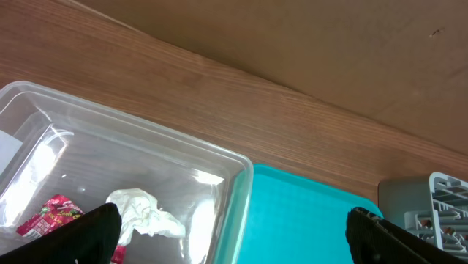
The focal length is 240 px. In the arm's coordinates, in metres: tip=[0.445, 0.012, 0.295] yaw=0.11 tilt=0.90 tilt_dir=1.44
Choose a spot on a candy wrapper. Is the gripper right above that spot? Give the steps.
Candy wrapper: pixel (61, 212)
Where the gripper would land: (178, 229)
Error right in the image ≈ -0.152 m
Error up in the image ≈ 0.018 m
Image right, in the arm's axes = (cos(yaw), sin(yaw)) = (cos(0.11), sin(0.11)) = (0.994, 0.110)
Image up, in the arm's axes = (-sin(yaw), cos(yaw)) = (-0.110, 0.994)
Move = error right × image right + error up × image up = -0.152 × (0.994, 0.110) + 0.018 × (-0.110, 0.994) = (-0.153, 0.001) m
Goal = tip + move = (0.445, 0.012) + (-0.153, 0.001) = (0.292, 0.013) m
Distance to move = √((-0.153)² + 0.001²) = 0.153 m
Lined up (within 0.02 m)? 0.153 ≥ 0.02, so no
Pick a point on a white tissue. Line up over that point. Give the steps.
White tissue: pixel (151, 221)
Where the gripper would land: (178, 229)
Error right in the image ≈ -0.037 m
Error up in the image ≈ 0.010 m
Image right, in the arm's axes = (cos(yaw), sin(yaw)) = (cos(0.11), sin(0.11)) = (0.994, 0.110)
Image up, in the arm's axes = (-sin(yaw), cos(yaw)) = (-0.110, 0.994)
Move = error right × image right + error up × image up = -0.037 × (0.994, 0.110) + 0.010 × (-0.110, 0.994) = (-0.038, 0.006) m
Goal = tip + move = (0.445, 0.012) + (-0.038, 0.006) = (0.407, 0.018) m
Distance to move = √((-0.038)² + 0.006²) = 0.038 m
Lined up before the move (within 0.02 m)? 0.038 ≥ 0.02, so no
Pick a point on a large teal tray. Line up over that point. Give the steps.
Large teal tray: pixel (300, 208)
Where the gripper would land: (178, 229)
Error right in the image ≈ 0.212 m
Error up in the image ≈ 0.038 m
Image right, in the arm's axes = (cos(yaw), sin(yaw)) = (cos(0.11), sin(0.11)) = (0.994, 0.110)
Image up, in the arm's axes = (-sin(yaw), cos(yaw)) = (-0.110, 0.994)
Move = error right × image right + error up × image up = 0.212 × (0.994, 0.110) + 0.038 × (-0.110, 0.994) = (0.207, 0.061) m
Goal = tip + move = (0.445, 0.012) + (0.207, 0.061) = (0.652, 0.073) m
Distance to move = √(0.207² + 0.061²) = 0.216 m
Lined up before the move (within 0.02 m)? 0.216 ≥ 0.02, so no
